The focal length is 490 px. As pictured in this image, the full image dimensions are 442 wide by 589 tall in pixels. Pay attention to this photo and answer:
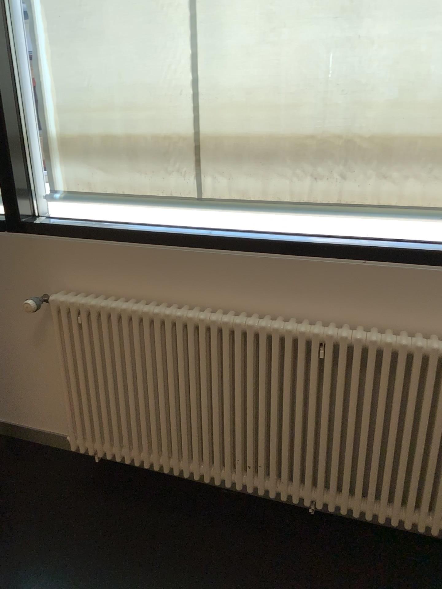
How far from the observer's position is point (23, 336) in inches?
90.7

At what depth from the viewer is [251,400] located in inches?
72.3

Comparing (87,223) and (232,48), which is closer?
(232,48)

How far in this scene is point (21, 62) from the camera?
1900 mm

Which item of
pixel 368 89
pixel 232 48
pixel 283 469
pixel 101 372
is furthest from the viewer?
pixel 101 372

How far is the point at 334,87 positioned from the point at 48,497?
77.2 inches

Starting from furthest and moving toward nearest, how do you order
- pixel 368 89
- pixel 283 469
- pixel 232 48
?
pixel 283 469 → pixel 232 48 → pixel 368 89

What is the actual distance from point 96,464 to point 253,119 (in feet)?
5.43

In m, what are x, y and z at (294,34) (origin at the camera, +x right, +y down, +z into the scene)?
(0.25, -0.87, 1.68)

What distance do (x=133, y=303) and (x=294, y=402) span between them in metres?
0.71

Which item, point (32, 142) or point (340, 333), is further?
point (32, 142)

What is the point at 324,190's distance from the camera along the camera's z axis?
180 centimetres

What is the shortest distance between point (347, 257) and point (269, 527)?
1.10 meters

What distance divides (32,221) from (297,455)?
143cm

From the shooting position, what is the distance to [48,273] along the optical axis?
2.12m

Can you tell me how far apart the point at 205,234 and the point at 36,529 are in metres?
1.32

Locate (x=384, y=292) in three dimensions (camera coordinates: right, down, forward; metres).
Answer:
(0.54, 0.01, 1.62)

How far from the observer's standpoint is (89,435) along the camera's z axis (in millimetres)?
2225

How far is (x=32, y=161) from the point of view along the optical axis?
2.00 m

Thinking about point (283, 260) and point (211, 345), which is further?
point (211, 345)

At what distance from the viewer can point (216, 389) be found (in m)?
1.87

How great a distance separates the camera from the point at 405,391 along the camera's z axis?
63.6 inches

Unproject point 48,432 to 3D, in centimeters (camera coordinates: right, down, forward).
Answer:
(-86, 72, 246)
